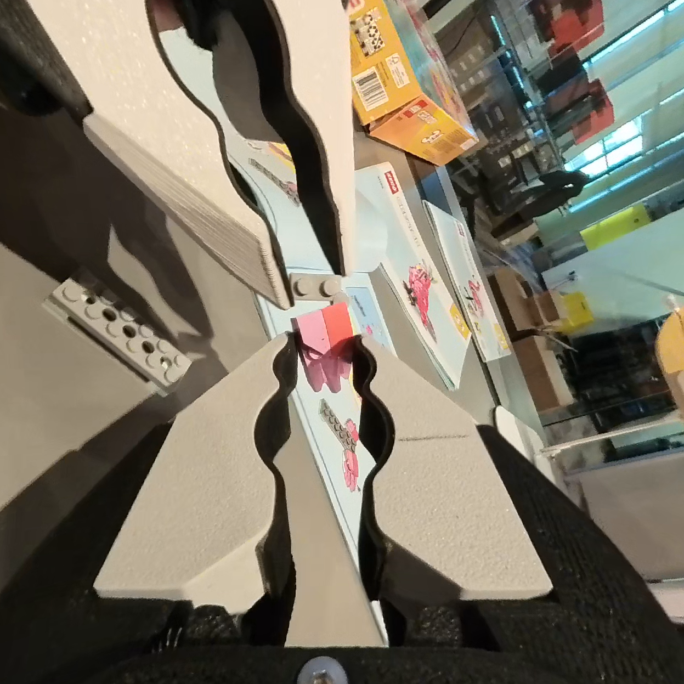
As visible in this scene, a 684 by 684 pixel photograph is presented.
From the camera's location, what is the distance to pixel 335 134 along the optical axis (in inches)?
4.77

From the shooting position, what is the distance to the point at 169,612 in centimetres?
5.8

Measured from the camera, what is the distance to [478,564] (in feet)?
0.214

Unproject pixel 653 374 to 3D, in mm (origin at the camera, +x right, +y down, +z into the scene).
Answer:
(3374, 382, 4904)

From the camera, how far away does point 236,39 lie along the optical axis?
0.419 feet

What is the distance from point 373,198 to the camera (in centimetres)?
39.2

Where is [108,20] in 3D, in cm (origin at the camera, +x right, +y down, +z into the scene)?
(-4.6, -6.3, 9.2)

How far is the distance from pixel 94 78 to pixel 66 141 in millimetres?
95

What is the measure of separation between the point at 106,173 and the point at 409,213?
0.326m

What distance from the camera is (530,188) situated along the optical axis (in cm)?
376.4

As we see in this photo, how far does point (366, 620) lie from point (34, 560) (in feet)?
0.559

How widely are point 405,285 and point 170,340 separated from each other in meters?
0.250

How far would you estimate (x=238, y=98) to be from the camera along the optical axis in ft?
0.482

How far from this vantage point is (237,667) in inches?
1.89

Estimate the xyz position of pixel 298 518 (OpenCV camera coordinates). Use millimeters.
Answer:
(-19, 77, 185)

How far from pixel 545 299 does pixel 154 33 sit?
3.313 meters

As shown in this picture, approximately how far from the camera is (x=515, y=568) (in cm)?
6.5
